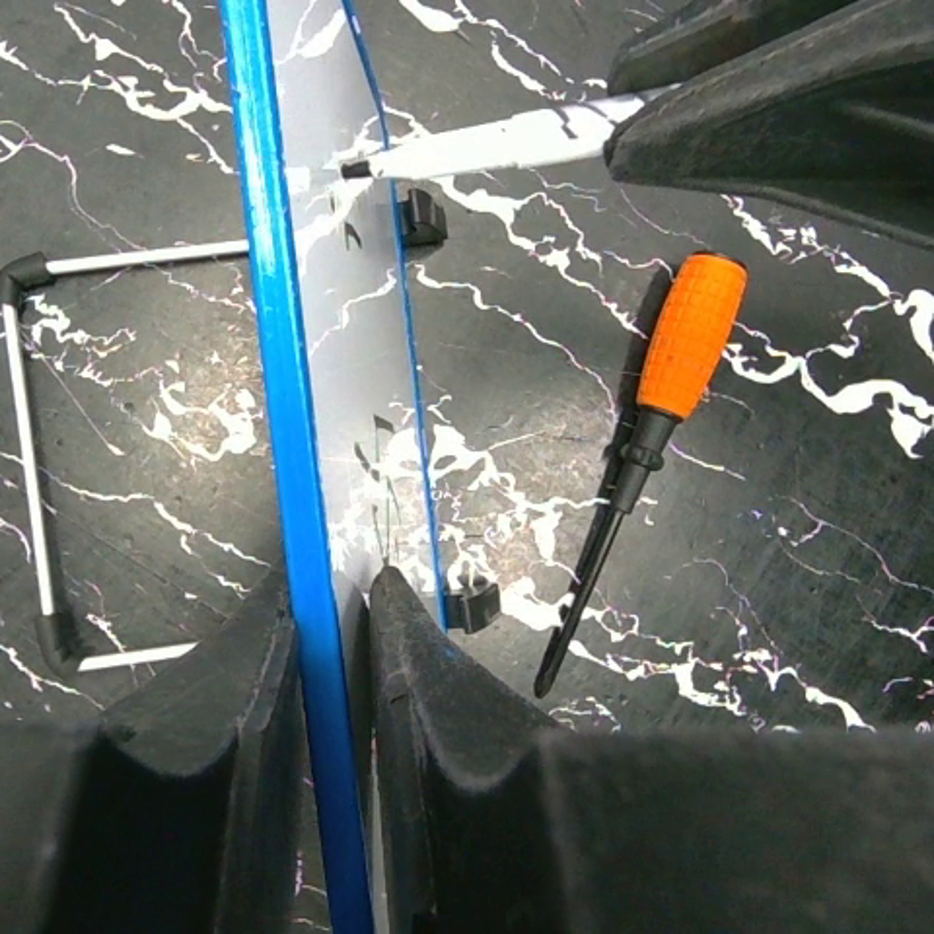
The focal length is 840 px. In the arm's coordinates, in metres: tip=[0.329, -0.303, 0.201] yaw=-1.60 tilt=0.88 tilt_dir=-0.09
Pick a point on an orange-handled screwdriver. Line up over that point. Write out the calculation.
Orange-handled screwdriver: pixel (707, 292)
Where the gripper would land: (337, 575)
Gap right in the picture ≈ 0.151 m
Gap up in the picture ≈ 0.087 m
Picture right, in the arm's axes = (cos(yaw), sin(yaw)) = (cos(-1.60), sin(-1.60)) = (-0.029, -1.000)
Picture up, in the arm's axes = (-sin(yaw), cos(yaw)) = (1.000, -0.029)
Move = gap right * picture right + gap up * picture up = 0.151 * (-0.029, -1.000) + 0.087 * (1.000, -0.029) = (0.083, -0.154) m
Goal = tip + move = (0.329, -0.303) + (0.083, -0.154) = (0.412, -0.457) m
Distance to move = sqrt(0.083^2 + (-0.154)^2) = 0.175 m
Already lined up (within 0.02 m)? 0.175 >= 0.02, so no
